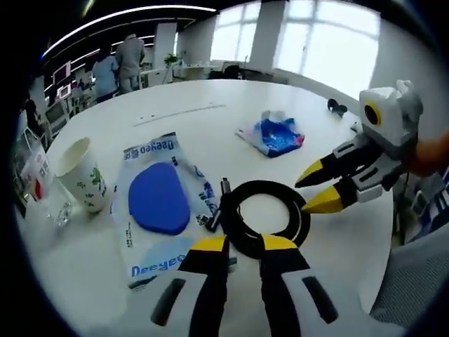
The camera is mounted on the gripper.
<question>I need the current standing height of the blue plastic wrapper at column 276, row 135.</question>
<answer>0.051 m.</answer>
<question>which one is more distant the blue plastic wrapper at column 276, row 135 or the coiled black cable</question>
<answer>The blue plastic wrapper.</answer>
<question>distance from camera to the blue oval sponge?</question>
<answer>0.152 m.</answer>
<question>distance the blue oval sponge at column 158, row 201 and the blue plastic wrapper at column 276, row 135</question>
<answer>0.255 m.</answer>
